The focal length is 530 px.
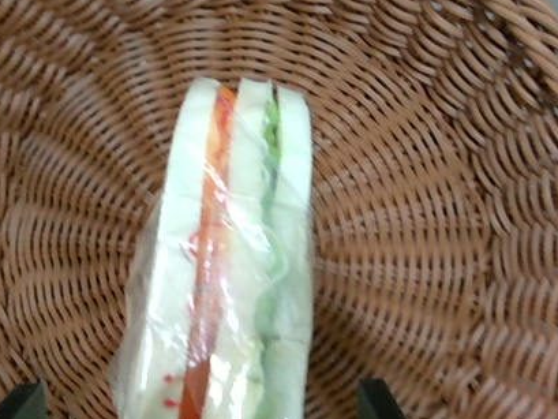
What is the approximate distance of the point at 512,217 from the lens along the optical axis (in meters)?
0.21

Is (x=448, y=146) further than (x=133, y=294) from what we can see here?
Yes

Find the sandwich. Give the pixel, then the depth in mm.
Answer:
(223,296), 151 mm

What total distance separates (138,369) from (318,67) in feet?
0.46

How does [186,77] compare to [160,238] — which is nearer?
[160,238]

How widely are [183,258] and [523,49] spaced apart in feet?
0.43

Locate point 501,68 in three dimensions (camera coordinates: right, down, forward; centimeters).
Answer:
(7.8, -5.0, 19.2)

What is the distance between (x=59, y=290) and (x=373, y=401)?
14.9cm

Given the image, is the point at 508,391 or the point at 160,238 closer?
the point at 160,238

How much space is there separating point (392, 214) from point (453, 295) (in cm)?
4.1

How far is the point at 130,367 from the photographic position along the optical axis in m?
0.15

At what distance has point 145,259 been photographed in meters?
0.17

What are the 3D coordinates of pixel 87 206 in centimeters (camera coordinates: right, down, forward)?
(-8.5, -0.1, 22.8)

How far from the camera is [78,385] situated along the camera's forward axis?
0.22 meters

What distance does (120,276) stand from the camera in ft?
0.76

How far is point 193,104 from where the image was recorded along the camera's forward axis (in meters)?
0.17

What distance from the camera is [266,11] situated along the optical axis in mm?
216

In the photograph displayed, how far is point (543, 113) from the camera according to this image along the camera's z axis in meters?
0.19
